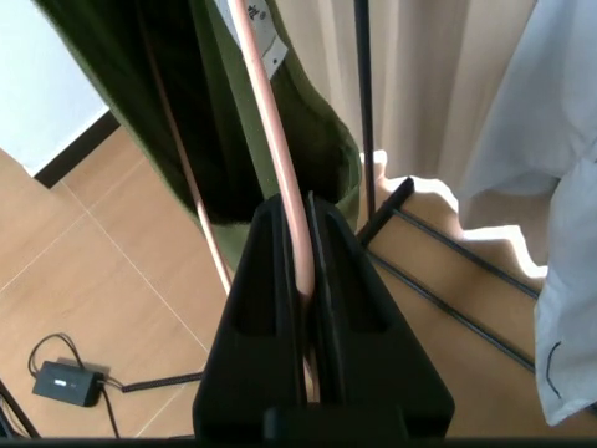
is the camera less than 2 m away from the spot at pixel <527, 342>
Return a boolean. True
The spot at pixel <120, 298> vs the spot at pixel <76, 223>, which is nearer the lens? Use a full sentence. Comparing how far the spot at pixel <120, 298> and the spot at pixel <76, 223> are from the camera, the nearer is the spot at pixel <120, 298>.
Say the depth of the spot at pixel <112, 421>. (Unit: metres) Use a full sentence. The spot at pixel <112, 421> appears at a camera distance of 1.11 m.
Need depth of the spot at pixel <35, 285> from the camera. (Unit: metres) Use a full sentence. In camera coordinates, the spot at pixel <35, 285> has a depth of 1.41 m.
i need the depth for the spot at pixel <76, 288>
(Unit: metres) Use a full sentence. The spot at pixel <76, 288> is at a depth of 1.36 m.
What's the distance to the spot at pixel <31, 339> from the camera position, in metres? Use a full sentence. The range from the camera to the spot at pixel <31, 339> is 1.30 m.
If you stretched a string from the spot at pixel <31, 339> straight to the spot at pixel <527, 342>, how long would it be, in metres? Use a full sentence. The spot at pixel <31, 339> and the spot at pixel <527, 342> are 1.50 m apart.
